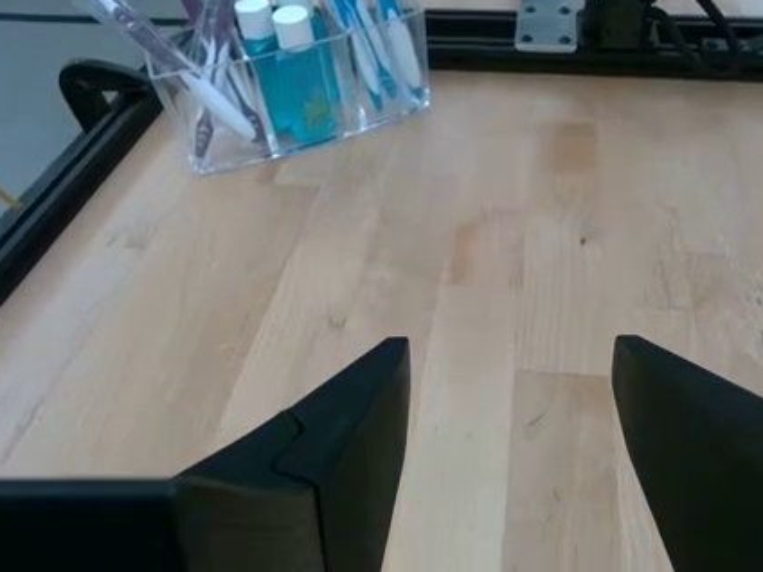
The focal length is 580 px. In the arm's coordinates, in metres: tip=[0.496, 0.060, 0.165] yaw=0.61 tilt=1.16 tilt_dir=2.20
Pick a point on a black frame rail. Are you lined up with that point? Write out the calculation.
Black frame rail: pixel (20, 232)
Where the gripper would land if lowered vertically: below the picture
Offset right in the picture: about -0.279 m
Offset up in the picture: about 0.196 m
Picture right, in the arm's axes = (cos(yaw), sin(yaw)) = (cos(0.61), sin(0.61)) = (0.820, 0.573)
Picture up, in the arm's axes = (-sin(yaw), cos(yaw)) = (-0.573, 0.820)
Move = offset right * picture right + offset up * picture up = -0.279 * (0.820, 0.573) + 0.196 * (-0.573, 0.820) = (-0.341, 0.001) m
New position = tip + move = (0.496, 0.060) + (-0.341, 0.001) = (0.155, 0.061) m
Distance to move = sqrt((-0.341)^2 + 0.001^2) = 0.341 m
Lined up (within 0.02 m)? 0.341 >= 0.02, so no
